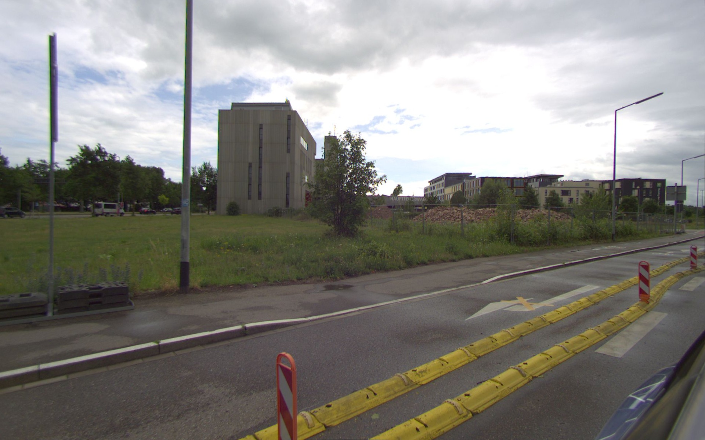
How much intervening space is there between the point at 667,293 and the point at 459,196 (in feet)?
244

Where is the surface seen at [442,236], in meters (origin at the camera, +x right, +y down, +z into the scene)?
(5.24, 1.09, 20.19)

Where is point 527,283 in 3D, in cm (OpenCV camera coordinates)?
(415, 150, 844)

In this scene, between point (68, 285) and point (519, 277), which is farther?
point (519, 277)

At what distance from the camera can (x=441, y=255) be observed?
1164 centimetres

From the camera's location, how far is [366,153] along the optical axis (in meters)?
18.4

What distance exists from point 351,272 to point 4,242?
15.4m

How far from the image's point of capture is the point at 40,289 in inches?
204

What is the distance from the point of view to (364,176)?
57.1 ft

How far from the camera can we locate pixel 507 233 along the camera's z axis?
1614cm

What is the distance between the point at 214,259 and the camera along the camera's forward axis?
8824 millimetres

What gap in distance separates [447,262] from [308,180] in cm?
923

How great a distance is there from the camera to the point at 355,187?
17.9m

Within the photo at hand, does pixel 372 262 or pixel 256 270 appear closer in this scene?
pixel 256 270

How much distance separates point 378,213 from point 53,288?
46.0 metres

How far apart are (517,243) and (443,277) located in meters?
8.75

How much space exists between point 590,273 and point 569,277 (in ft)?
4.51

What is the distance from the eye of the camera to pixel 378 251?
34.5ft

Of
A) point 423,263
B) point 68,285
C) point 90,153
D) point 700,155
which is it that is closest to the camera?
point 68,285

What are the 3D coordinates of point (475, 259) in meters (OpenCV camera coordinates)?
(4.19, 1.39, 11.93)

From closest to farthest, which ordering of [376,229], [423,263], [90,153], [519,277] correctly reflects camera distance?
[519,277] < [423,263] < [376,229] < [90,153]

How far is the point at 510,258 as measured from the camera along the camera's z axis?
41.7 feet

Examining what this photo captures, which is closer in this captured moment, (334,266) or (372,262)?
(334,266)
